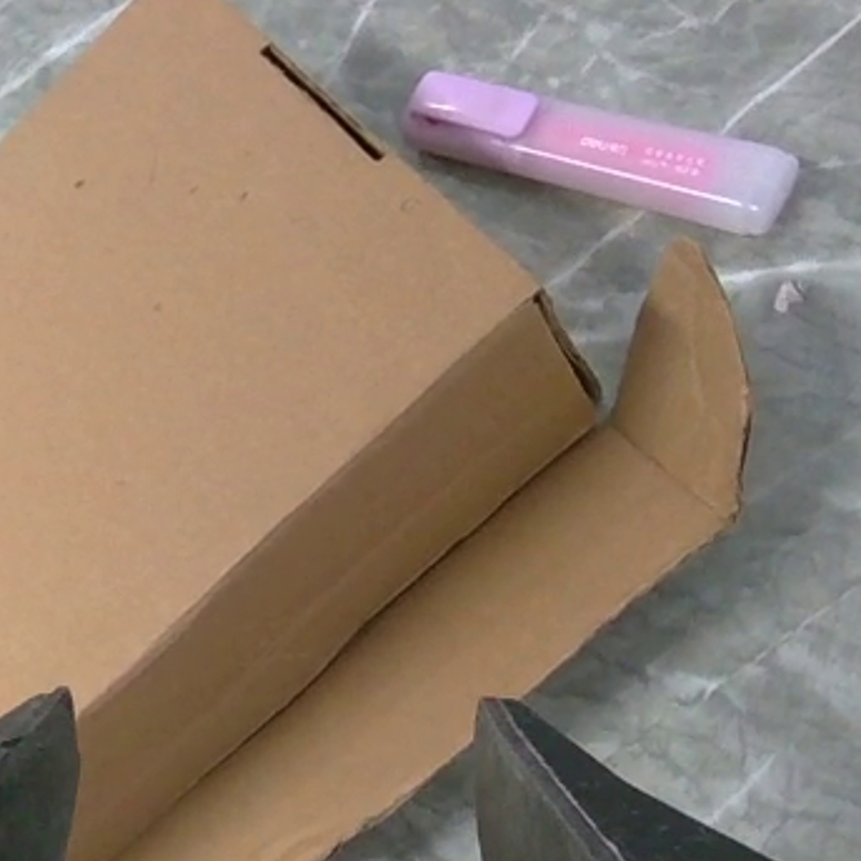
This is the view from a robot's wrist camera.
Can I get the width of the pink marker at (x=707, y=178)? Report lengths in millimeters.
Approximately 22 millimeters.
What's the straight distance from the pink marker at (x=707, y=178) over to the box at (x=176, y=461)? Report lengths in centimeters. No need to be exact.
Approximately 16 centimeters.
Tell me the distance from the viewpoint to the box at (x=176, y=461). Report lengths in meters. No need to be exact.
0.27 meters.
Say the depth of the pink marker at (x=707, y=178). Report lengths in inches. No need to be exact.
Roughly 11 inches.
